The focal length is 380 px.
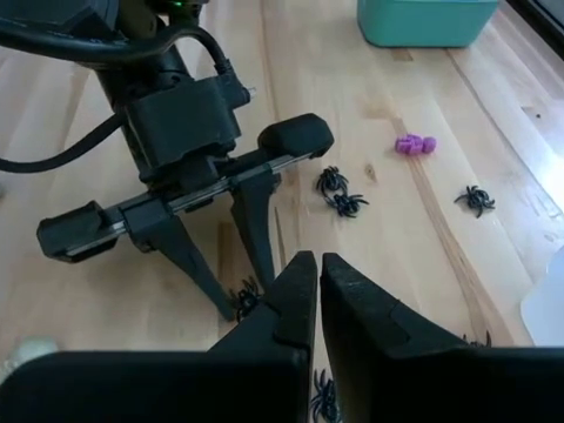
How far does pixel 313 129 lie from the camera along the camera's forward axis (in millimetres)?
246

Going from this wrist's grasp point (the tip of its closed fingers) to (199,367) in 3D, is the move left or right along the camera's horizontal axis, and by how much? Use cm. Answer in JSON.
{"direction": "left", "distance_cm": 2.0}

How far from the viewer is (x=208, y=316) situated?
24.1cm

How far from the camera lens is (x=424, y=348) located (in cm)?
5.9

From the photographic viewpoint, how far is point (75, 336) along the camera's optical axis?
0.758 ft

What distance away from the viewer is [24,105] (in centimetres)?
35.5

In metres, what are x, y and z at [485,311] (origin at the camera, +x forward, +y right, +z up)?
(0.249, 0.135, -0.066)

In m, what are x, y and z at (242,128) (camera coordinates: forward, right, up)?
(0.346, -0.036, 0.075)

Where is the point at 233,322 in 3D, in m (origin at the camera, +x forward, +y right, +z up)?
(0.240, -0.030, -0.069)

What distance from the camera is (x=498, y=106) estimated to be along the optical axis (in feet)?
1.25

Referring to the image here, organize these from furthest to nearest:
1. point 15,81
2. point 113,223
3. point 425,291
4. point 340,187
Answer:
point 15,81 > point 340,187 > point 425,291 > point 113,223

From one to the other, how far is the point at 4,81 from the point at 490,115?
0.48 m

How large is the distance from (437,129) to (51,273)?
1.112ft

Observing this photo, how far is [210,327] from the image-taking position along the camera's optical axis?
9.34 inches

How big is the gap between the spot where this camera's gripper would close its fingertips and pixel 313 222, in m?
0.18

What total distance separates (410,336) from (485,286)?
0.23 meters

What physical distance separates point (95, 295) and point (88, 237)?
6.1 cm

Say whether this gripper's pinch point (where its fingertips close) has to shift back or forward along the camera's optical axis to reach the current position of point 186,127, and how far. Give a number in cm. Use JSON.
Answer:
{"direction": "forward", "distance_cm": 7.3}

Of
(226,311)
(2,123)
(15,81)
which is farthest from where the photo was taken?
(15,81)

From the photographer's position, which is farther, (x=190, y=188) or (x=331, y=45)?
(x=331, y=45)

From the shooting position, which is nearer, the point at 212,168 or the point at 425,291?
the point at 212,168

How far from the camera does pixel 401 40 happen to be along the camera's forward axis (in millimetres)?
427

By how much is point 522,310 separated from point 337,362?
0.22 meters

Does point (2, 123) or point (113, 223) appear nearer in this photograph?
point (113, 223)

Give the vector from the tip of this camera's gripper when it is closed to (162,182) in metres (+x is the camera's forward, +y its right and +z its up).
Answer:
(0.113, -0.081, 0.035)

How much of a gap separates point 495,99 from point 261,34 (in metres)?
0.27

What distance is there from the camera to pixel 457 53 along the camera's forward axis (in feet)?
1.44
